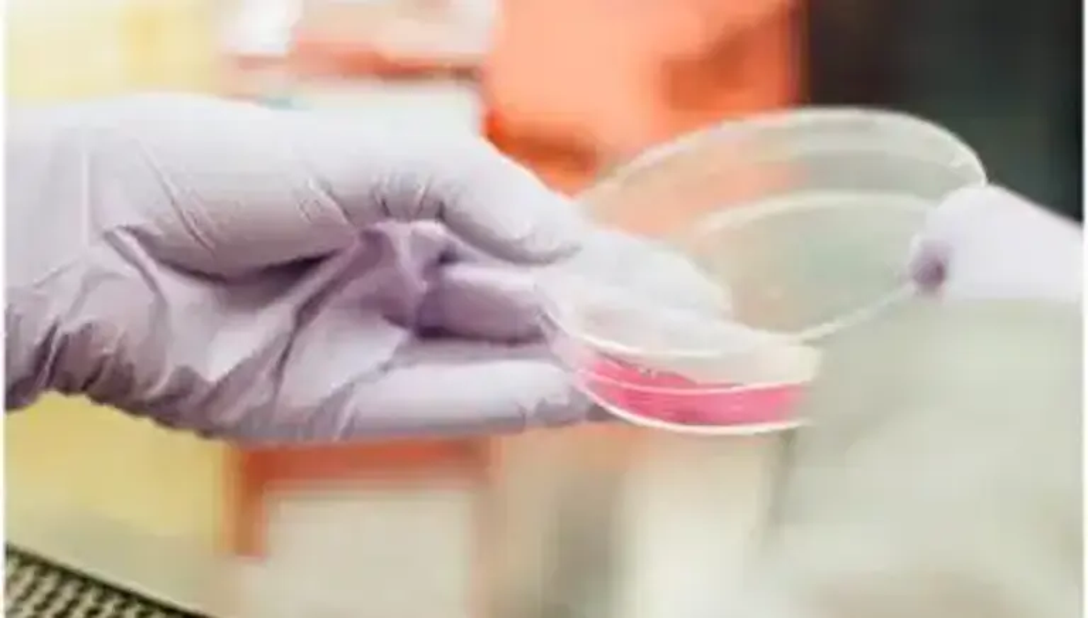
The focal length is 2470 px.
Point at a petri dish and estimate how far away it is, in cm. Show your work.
Location: (765, 253)
Opposite edges: (582, 389), (935, 125)
Size in pixels = sqrt((935 - 582)**2 + (389 - 125)**2) = 441 px
Actual size ~ 9.5 cm
Distance from the camera = focal length * actual size / size in pixels = 2470 * 9.5 / 441 = 53.2 cm
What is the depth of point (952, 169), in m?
0.519
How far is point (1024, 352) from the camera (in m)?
0.494
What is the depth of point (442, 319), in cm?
58.4
